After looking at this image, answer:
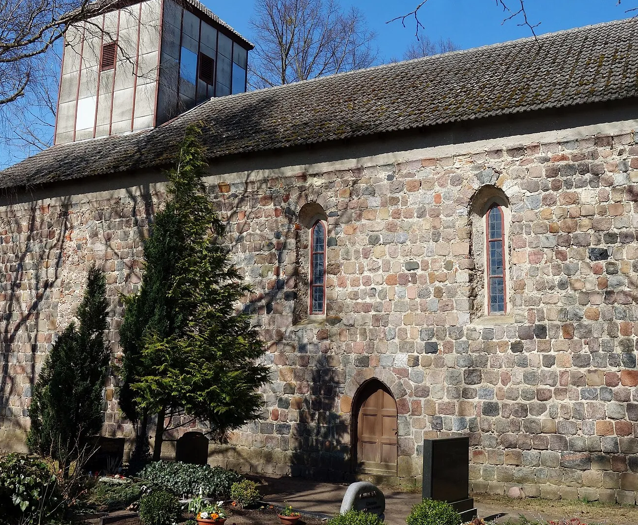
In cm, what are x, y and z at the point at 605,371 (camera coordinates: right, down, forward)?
(511, 193, 1279)

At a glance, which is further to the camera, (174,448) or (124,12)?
(124,12)

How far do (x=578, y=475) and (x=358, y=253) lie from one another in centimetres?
607

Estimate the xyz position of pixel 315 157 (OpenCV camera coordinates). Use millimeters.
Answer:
(-75, -2450, 16333)

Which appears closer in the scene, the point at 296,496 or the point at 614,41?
the point at 296,496

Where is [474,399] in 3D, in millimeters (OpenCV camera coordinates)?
(3003, 2617, 13871)

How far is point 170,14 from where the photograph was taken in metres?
22.2

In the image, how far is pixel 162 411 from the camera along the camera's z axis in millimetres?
13414

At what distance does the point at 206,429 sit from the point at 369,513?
27.3 feet

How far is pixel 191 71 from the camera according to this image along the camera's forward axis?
23.3 meters

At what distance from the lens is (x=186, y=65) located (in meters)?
23.1

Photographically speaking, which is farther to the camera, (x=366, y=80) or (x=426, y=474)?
(x=366, y=80)

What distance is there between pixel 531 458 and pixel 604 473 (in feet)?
4.08

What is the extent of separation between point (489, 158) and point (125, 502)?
9254mm

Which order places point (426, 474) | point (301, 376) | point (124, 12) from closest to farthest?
1. point (426, 474)
2. point (301, 376)
3. point (124, 12)

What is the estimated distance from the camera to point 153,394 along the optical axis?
43.3 ft

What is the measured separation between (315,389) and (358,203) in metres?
4.14

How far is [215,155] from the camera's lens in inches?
683

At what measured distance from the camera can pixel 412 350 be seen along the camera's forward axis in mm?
14615

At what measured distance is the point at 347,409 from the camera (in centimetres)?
1507

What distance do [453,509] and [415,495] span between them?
14.3ft

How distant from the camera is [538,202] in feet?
45.2

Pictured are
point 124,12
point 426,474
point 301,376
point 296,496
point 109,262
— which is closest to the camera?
point 426,474
